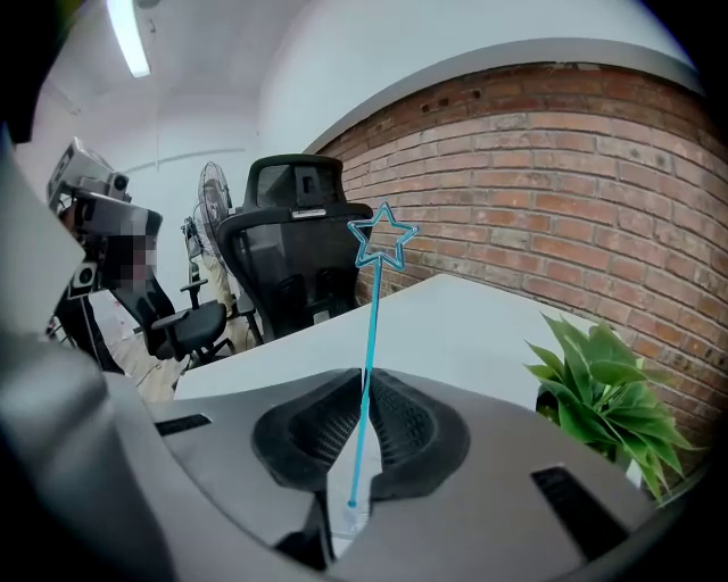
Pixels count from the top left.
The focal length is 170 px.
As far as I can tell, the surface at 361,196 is 85cm from the camera.
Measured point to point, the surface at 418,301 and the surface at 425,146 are 56cm apart.
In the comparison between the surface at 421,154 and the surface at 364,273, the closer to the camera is the surface at 421,154.
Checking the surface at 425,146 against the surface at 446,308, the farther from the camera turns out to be the surface at 425,146.
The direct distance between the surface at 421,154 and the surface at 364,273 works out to 68cm.
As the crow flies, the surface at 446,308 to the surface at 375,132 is 82cm.
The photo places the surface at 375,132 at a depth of 63cm.
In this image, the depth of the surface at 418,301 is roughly 44cm.
